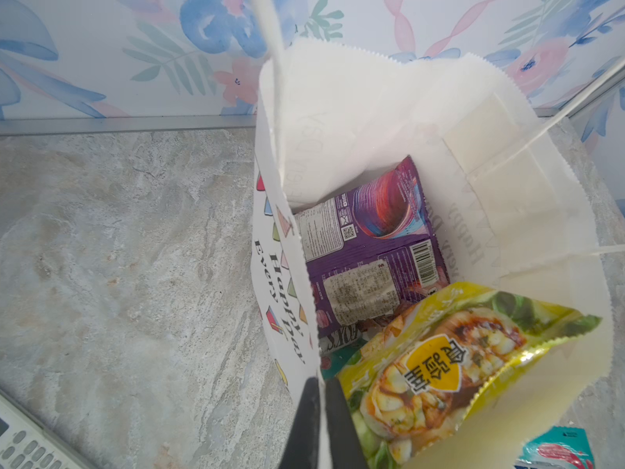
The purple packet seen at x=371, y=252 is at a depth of 0.223 meters.
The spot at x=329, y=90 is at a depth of 0.147 meters.
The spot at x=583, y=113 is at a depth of 0.627 meters.
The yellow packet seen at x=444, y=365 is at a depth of 0.117 meters.
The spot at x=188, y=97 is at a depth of 0.405 meters.
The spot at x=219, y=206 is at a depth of 0.375 meters.
